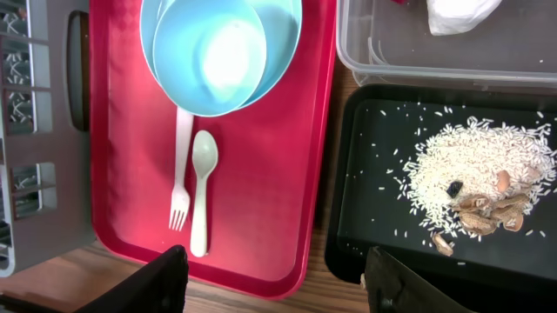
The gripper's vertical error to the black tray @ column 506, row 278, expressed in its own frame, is 144 mm down.
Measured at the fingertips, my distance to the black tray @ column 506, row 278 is 288 mm.
